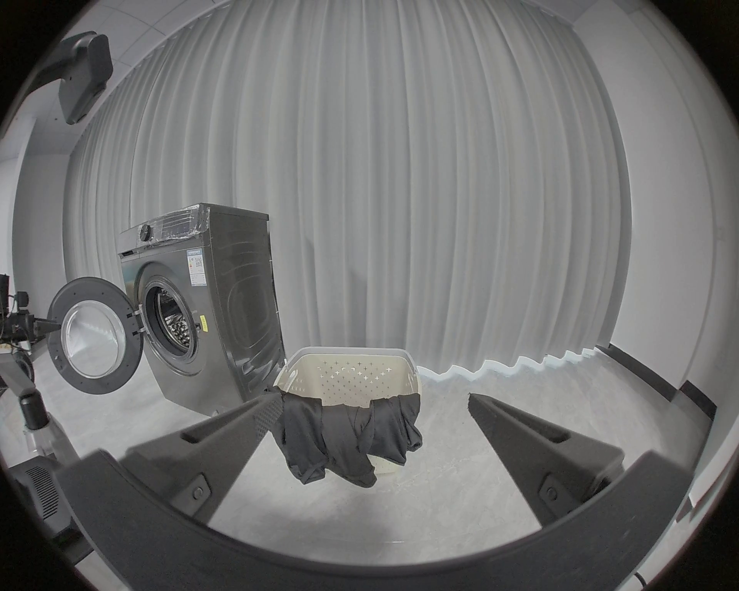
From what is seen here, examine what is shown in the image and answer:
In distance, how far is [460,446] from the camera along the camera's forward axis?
1.977 ft

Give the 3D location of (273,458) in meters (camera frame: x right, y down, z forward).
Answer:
(-0.350, 0.596, 0.551)

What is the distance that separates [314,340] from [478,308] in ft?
2.830

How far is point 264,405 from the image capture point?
0.084 m

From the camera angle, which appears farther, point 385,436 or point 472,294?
point 472,294

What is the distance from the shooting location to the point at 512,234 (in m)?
0.787

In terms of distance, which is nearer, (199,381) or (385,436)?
(385,436)

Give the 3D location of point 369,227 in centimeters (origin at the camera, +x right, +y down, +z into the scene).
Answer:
(-0.3, -28.1, 80.7)

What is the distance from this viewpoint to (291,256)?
918 mm

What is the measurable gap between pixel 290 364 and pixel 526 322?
3.714ft

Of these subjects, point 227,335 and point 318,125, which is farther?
point 318,125

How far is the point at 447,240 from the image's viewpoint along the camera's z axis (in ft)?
2.715

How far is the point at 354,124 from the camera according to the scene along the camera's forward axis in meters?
0.706

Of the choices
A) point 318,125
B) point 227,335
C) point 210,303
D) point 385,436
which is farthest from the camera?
point 318,125

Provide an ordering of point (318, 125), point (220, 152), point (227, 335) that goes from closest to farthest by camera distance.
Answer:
point (227, 335), point (318, 125), point (220, 152)

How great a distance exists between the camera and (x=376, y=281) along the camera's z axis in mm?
888

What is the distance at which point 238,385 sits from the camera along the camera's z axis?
59.7 centimetres

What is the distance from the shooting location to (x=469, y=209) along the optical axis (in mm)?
775

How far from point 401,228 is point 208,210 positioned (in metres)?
0.718

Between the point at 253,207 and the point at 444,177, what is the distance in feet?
2.972

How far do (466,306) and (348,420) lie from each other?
0.749 meters

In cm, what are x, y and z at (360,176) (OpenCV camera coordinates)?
(-4.1, -50.2, 76.9)

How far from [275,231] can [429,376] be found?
108.6 centimetres
